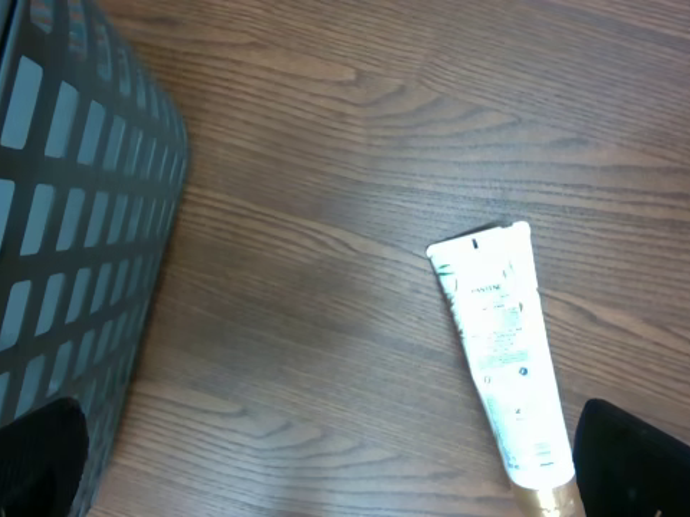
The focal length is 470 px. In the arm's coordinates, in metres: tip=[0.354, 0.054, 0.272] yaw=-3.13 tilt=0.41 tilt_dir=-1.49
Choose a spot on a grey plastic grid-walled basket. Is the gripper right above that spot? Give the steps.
Grey plastic grid-walled basket: pixel (40, 223)
Spot straight below the gripper: (331, 287)
Gap right in the image: about -0.104 m
Gap up in the image: about 0.043 m
Image right, in the arm's axes = (cos(yaw), sin(yaw)) = (cos(-3.13), sin(-3.13)) = (-1.000, -0.012)
Image up, in the arm's axes = (-sin(yaw), cos(yaw)) = (0.012, -1.000)
Move = gap right * image right + gap up * image up = -0.104 * (-1.000, -0.012) + 0.043 * (0.012, -1.000) = (0.105, -0.042) m
New position = tip + move = (0.354, 0.054) + (0.105, -0.042) = (0.459, 0.012) m
Length of the move = sqrt(0.105^2 + (-0.042)^2) = 0.113 m
Lined up (within 0.02 m)? 0.113 >= 0.02, so no
